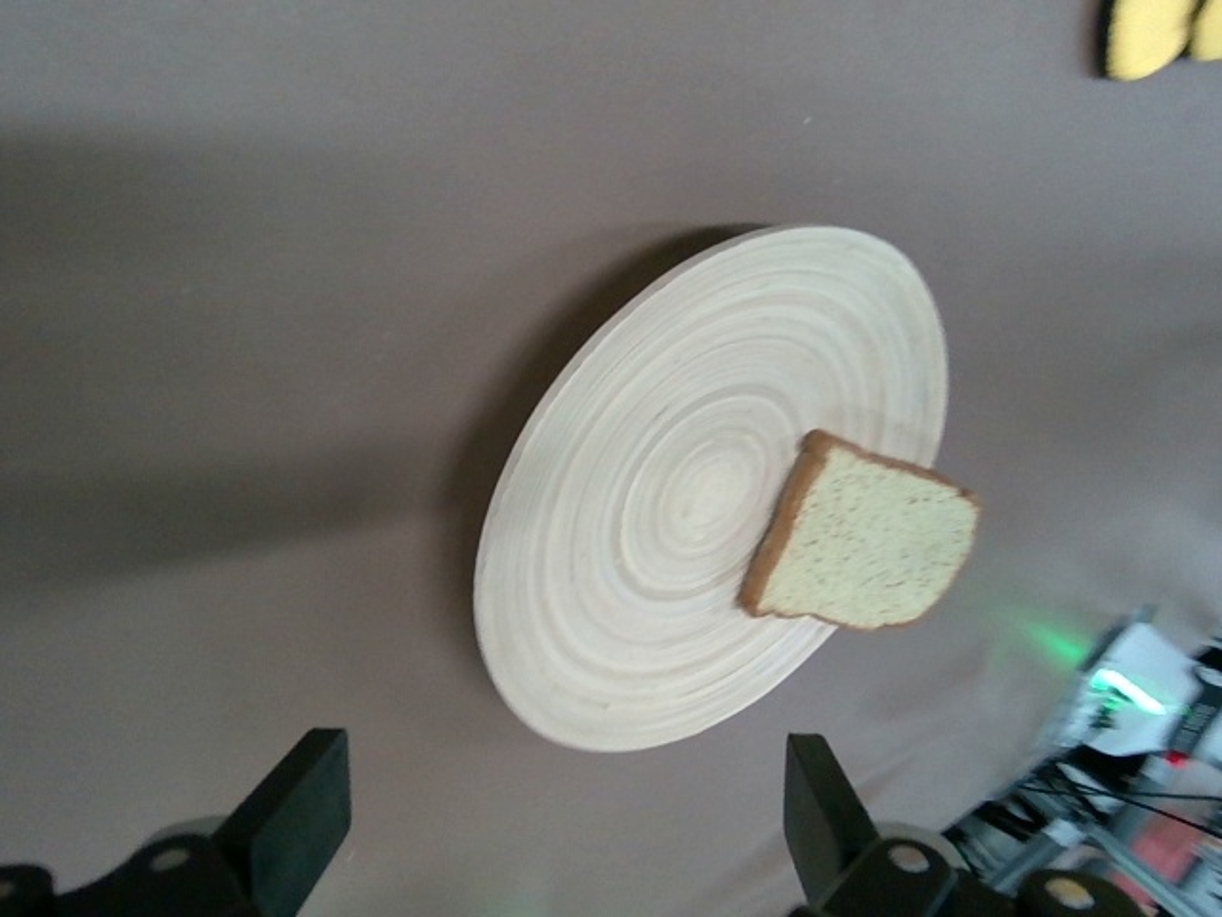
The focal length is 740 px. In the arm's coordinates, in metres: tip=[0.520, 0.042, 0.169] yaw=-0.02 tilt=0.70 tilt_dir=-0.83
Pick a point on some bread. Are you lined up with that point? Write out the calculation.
Bread: at (871, 533)
Spot straight below the gripper: (370, 431)
Offset right in the picture ≈ 0.258 m
Offset up in the picture ≈ -0.130 m
Picture right, in the arm's axes = (cos(yaw), sin(yaw)) = (cos(-0.02), sin(-0.02)) = (1.000, -0.020)
Picture up, in the arm's axes = (-sin(yaw), cos(yaw)) = (0.020, 1.000)
Move = offset right × picture right + offset up × picture up = 0.258 × (1.000, -0.020) + (-0.130) × (0.020, 1.000) = (0.255, -0.135) m
Target = tip + move = (0.520, 0.042) + (0.255, -0.135) = (0.775, -0.093) m
Distance to move = √(0.255² + (-0.135)²) = 0.289 m
Lined up (within 0.02 m)? 0.289 ≥ 0.02, so no
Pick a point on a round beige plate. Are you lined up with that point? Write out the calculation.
Round beige plate: at (646, 469)
Spot straight below the gripper: (370, 431)
Offset right in the picture ≈ 0.122 m
Offset up in the picture ≈ -0.056 m
Picture right, in the arm's axes = (cos(yaw), sin(yaw)) = (cos(-0.02), sin(-0.02)) = (1.000, -0.020)
Picture up, in the arm's axes = (-sin(yaw), cos(yaw)) = (0.020, 1.000)
Move = offset right × picture right + offset up × picture up = 0.122 × (1.000, -0.020) + (-0.056) × (0.020, 1.000) = (0.121, -0.058) m
Target = tip + move = (0.520, 0.042) + (0.121, -0.058) = (0.641, -0.016) m
Distance to move = √(0.121² + (-0.058)²) = 0.134 m
Lined up (within 0.02 m)? 0.134 ≥ 0.02, so no
